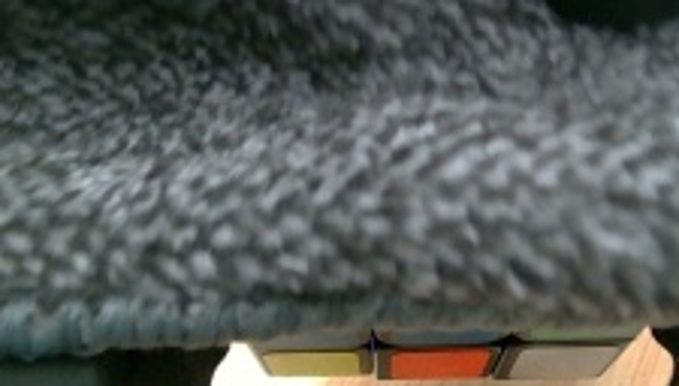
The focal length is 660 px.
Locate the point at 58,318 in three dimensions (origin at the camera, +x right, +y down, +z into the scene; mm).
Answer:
(-24, 11, 58)

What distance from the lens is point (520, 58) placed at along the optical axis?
5.6 cm

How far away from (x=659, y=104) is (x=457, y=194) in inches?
0.73

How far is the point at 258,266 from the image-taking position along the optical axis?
5.5 cm

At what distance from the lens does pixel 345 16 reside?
5.5cm

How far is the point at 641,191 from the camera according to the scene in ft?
0.17

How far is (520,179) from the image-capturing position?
0.05m

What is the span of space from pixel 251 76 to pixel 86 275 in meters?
0.02

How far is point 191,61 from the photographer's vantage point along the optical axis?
5.9 centimetres

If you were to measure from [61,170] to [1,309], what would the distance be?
1.3cm

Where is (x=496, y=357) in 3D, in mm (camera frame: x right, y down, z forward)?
(26, 27, 107)

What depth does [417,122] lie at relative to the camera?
56 mm

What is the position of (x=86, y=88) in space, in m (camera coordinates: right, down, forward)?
(-0.023, -0.010, 0.061)

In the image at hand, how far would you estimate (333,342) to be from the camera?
0.10 metres

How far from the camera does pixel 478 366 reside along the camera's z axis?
0.11 metres
